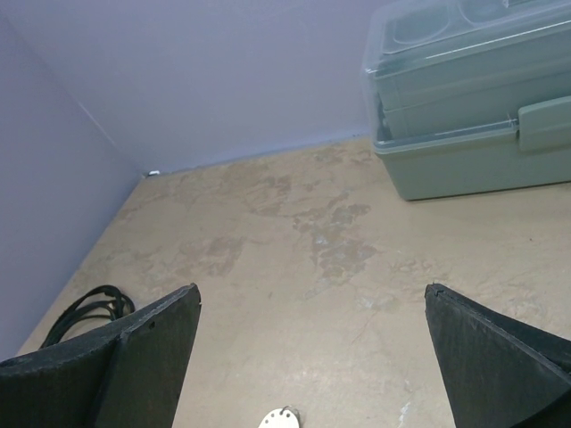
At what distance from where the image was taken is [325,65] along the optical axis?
661 mm

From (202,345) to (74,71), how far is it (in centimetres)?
64.3

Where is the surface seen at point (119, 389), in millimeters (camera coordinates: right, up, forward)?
(-37, -40, 90)

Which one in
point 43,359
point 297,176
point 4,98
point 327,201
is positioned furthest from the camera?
point 4,98

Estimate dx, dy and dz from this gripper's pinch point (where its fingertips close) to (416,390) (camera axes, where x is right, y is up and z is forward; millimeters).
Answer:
(120, -148, 225)

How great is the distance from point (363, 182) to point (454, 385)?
525 millimetres

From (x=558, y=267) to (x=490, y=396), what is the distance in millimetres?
389

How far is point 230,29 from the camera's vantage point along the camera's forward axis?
66.6 centimetres

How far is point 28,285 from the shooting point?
76.0cm

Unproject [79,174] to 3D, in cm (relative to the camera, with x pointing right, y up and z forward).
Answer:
(-44.5, 8.6, 87.9)

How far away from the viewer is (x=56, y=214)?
0.823m

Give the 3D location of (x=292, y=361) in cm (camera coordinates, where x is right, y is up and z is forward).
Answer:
(0.8, -17.5, 45.7)

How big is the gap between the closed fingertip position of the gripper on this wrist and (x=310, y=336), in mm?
344

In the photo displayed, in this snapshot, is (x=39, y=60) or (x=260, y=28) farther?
(x=39, y=60)

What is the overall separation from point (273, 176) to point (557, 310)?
1.671 feet

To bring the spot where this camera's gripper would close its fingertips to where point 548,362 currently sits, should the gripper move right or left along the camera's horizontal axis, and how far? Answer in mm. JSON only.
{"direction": "right", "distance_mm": 39}

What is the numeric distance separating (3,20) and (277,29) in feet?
1.791

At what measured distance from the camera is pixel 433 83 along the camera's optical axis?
1.356ft

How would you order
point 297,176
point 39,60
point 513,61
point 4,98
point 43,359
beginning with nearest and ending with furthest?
1. point 43,359
2. point 513,61
3. point 297,176
4. point 4,98
5. point 39,60

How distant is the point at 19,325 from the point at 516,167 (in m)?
0.854

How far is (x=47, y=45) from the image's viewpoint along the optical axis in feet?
2.634

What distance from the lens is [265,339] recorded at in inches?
19.48

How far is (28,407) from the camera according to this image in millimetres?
63

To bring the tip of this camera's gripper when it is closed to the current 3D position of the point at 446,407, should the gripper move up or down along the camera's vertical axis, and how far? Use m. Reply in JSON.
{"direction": "down", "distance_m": 0.156}

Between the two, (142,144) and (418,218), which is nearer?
(418,218)

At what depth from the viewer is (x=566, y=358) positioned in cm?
6.9

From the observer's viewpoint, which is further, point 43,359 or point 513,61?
point 513,61
